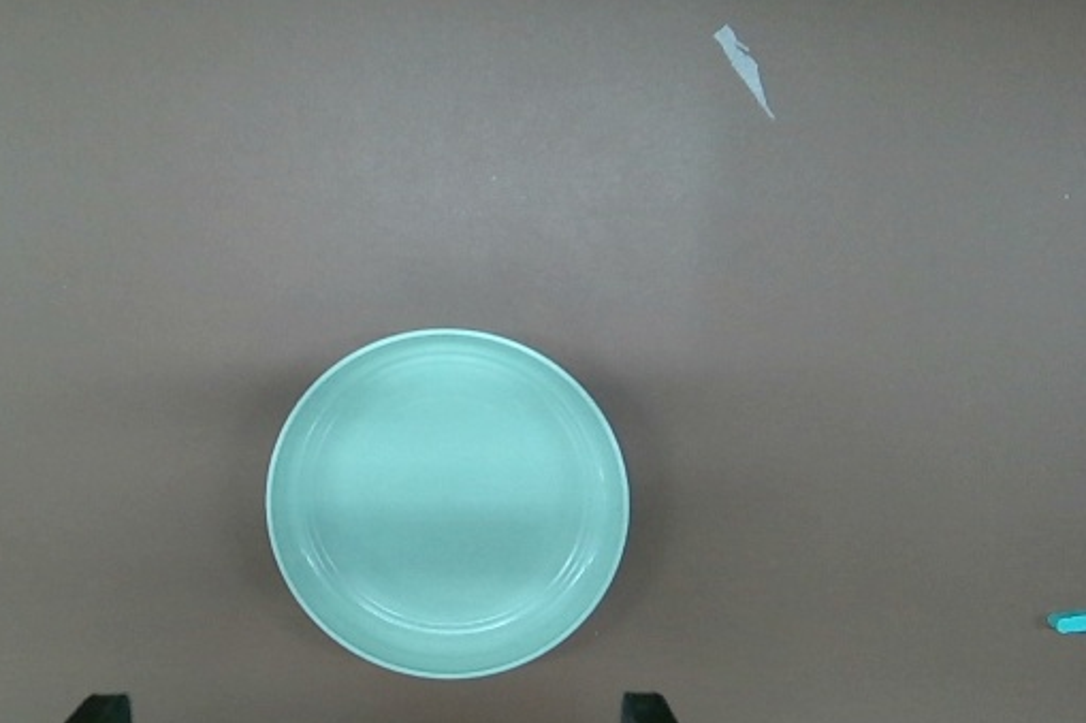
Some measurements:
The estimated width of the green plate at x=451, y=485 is 19.9 centimetres.
